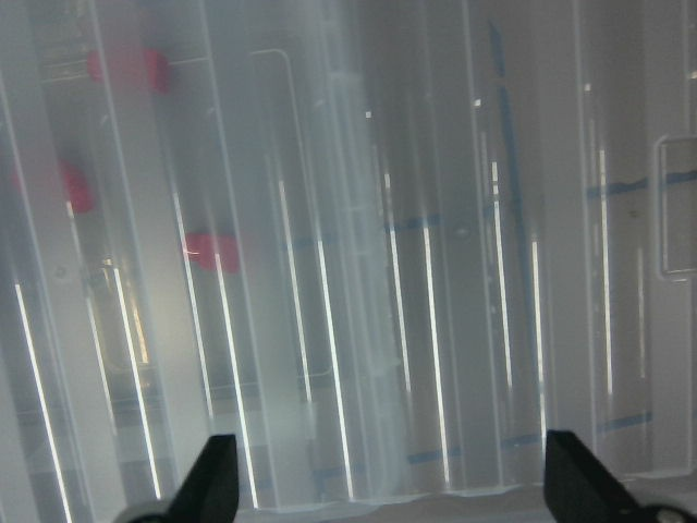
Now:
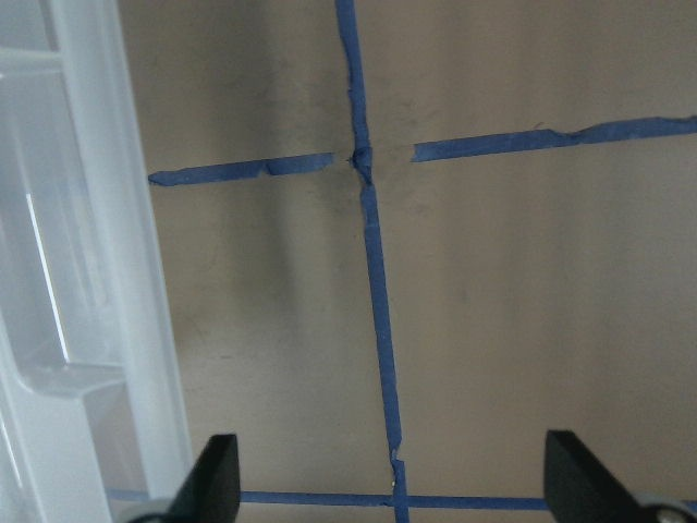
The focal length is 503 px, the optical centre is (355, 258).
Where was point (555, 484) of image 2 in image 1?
on the gripper
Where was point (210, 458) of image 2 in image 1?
on the gripper
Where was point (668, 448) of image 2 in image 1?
out of view
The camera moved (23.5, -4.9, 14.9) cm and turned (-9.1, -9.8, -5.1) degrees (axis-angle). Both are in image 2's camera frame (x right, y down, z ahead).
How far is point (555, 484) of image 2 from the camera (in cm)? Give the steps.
Same point in image 1: it moves with the camera, so can't triangulate
Estimated depth: about 13.7 cm
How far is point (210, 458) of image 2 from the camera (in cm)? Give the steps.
Same point in image 1: it moves with the camera, so can't triangulate
Estimated depth: about 12.9 cm
